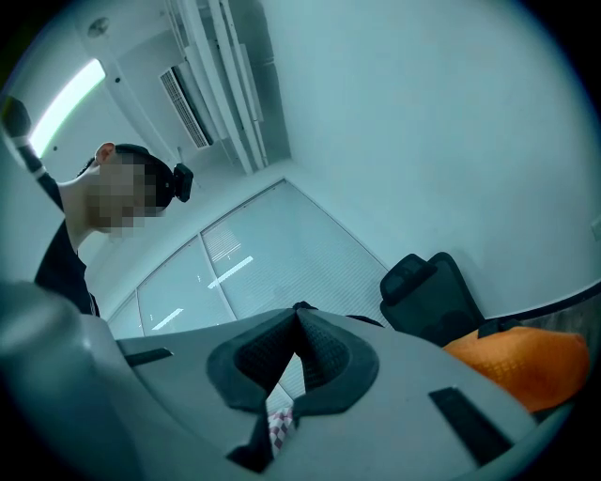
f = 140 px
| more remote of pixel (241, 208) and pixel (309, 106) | pixel (241, 208) |
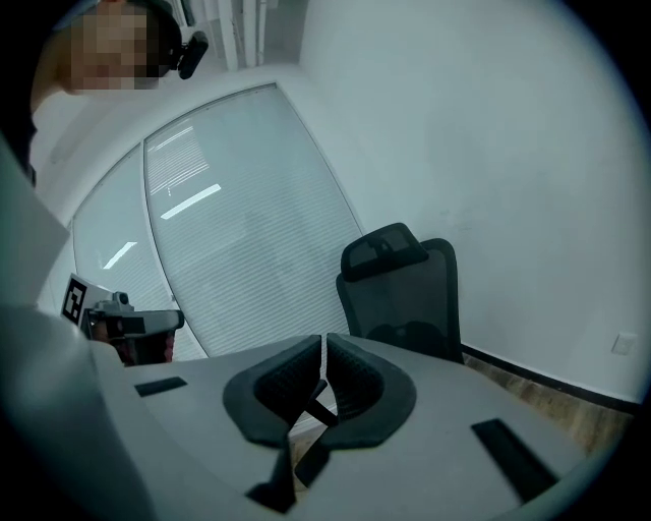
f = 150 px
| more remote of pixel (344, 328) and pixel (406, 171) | pixel (344, 328) |
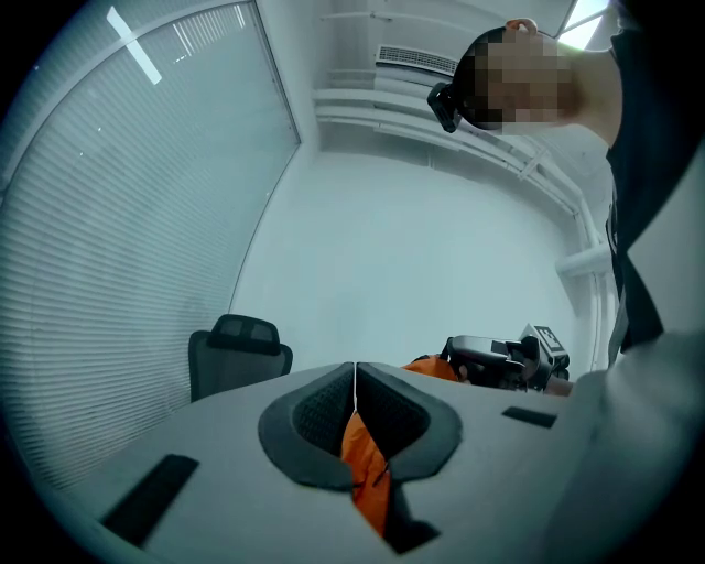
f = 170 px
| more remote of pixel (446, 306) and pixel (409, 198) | pixel (409, 198) |
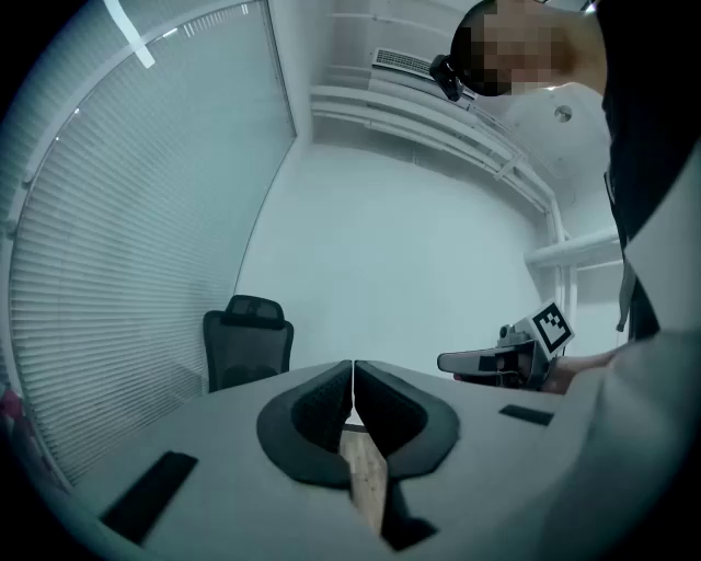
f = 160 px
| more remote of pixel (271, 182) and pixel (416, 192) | pixel (416, 192) |
